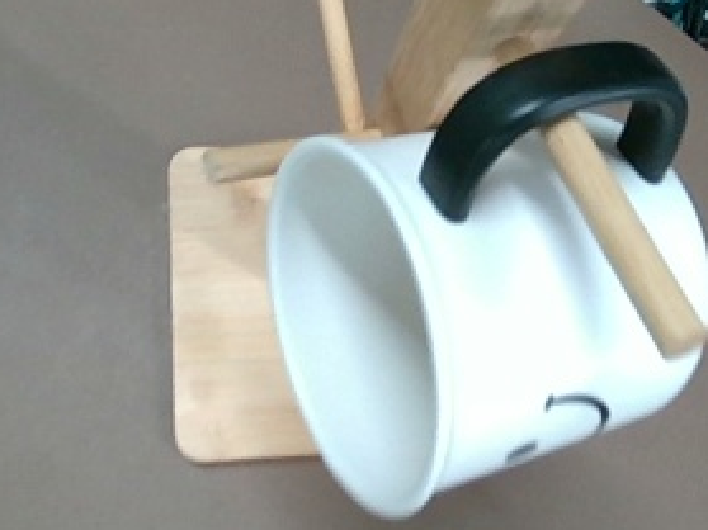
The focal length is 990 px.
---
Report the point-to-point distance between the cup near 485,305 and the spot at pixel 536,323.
0.5 inches
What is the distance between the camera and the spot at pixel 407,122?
10.8 inches
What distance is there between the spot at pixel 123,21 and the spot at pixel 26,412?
8.5 inches
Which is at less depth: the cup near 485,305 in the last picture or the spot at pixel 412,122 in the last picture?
the cup near 485,305 in the last picture
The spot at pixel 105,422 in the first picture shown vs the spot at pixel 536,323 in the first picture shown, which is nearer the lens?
the spot at pixel 536,323 in the first picture shown
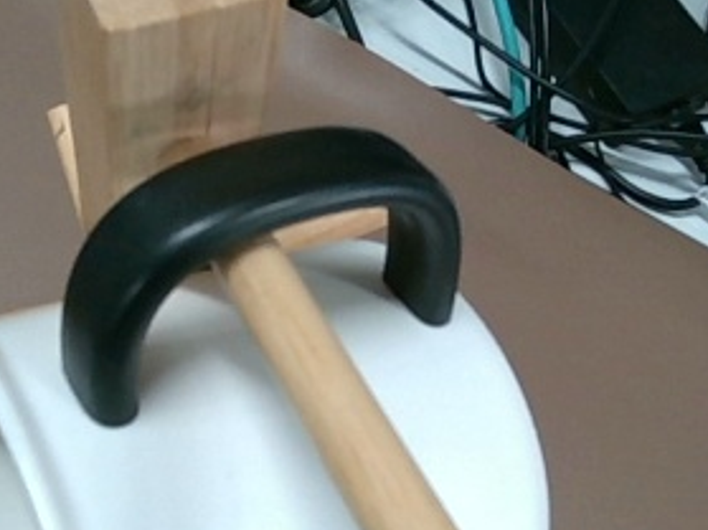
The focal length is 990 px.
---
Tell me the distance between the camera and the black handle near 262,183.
5.1 inches
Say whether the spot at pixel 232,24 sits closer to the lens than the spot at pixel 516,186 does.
yep
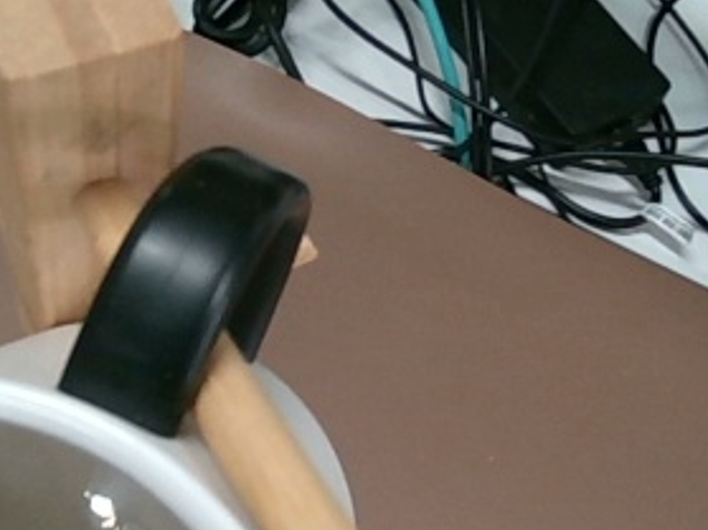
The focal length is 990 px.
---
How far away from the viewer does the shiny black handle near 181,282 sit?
4.8 inches
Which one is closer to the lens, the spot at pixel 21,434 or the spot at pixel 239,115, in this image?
the spot at pixel 21,434
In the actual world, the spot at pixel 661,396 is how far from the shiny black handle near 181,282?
17.0 inches
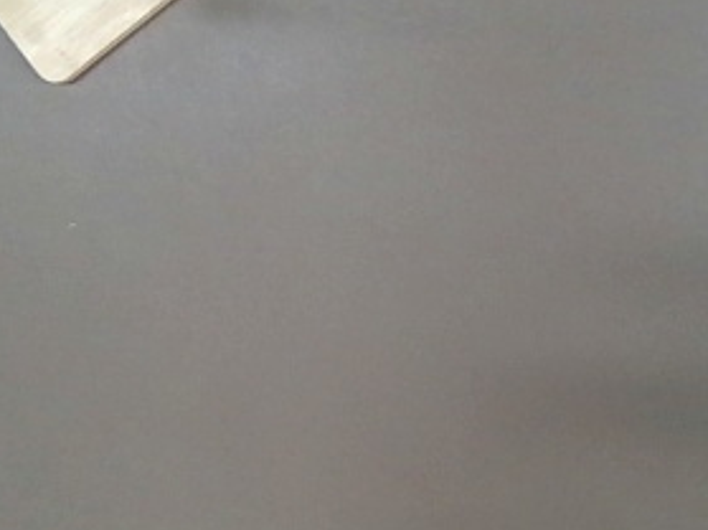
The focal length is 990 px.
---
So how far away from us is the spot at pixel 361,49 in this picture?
24.5 inches
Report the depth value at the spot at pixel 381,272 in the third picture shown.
20.2 inches
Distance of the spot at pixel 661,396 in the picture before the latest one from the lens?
20.0 inches
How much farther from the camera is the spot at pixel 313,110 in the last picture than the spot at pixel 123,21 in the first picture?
3.5 inches
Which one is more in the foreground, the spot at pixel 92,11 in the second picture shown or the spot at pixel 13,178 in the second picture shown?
the spot at pixel 92,11 in the second picture shown
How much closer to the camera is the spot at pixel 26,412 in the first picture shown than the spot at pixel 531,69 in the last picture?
5.2 inches
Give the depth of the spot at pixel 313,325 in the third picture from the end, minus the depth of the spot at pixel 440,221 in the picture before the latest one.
-16.0 inches
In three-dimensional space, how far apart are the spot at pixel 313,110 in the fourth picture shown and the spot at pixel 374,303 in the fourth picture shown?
5.1 inches
